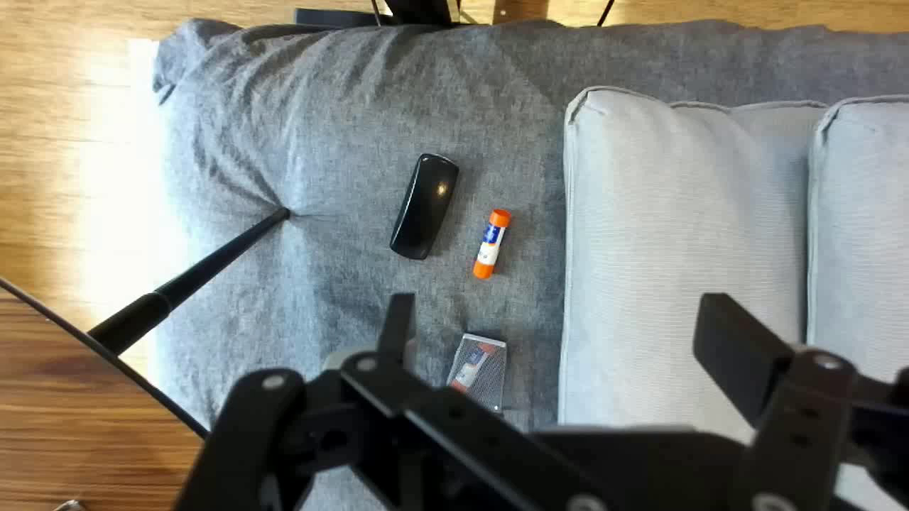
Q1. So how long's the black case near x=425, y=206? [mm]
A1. The real-world length of the black case near x=425, y=206 comes to approximately 159 millimetres.

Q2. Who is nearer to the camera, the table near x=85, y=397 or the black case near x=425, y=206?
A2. Between the table near x=85, y=397 and the black case near x=425, y=206, the one more in the foreground is the table.

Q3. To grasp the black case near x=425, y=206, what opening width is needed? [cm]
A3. The real width of the black case near x=425, y=206 is roughly 6.5 centimetres.

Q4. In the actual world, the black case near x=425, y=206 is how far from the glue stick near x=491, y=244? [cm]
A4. The black case near x=425, y=206 and the glue stick near x=491, y=244 sit about 11.2 centimetres from each other.

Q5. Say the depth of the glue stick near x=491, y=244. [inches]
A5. In this image, the depth of the glue stick near x=491, y=244 is roughly 29.6 inches.

